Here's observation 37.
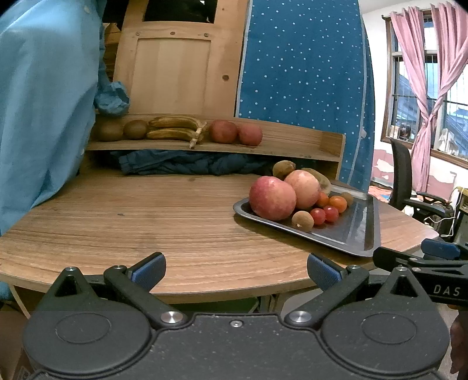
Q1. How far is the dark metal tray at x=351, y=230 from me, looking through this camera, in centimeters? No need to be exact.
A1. Roughly 28 centimetres.

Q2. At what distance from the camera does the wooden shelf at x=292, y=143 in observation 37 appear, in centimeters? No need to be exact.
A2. 63 centimetres from the camera.

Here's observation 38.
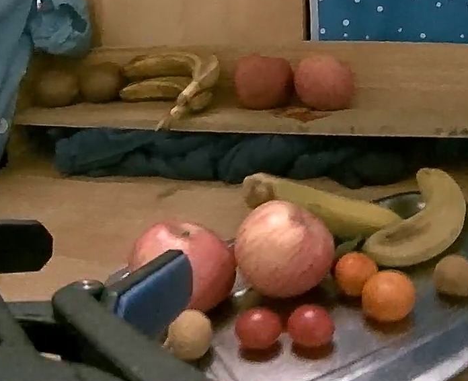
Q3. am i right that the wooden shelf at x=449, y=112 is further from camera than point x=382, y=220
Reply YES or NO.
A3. YES

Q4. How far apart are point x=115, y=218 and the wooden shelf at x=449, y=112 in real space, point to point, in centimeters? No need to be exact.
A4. I'd say 35 centimetres.

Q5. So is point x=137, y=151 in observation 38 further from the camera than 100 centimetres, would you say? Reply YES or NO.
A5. NO

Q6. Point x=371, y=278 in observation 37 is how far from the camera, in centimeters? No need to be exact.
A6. Around 8 centimetres.

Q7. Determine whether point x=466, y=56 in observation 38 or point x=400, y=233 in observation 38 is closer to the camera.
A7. That would be point x=400, y=233 in observation 38.

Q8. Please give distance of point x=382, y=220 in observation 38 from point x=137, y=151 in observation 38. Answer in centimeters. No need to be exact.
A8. My estimate is 30 centimetres.

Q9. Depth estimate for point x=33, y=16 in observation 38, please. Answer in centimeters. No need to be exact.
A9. 61 centimetres from the camera.

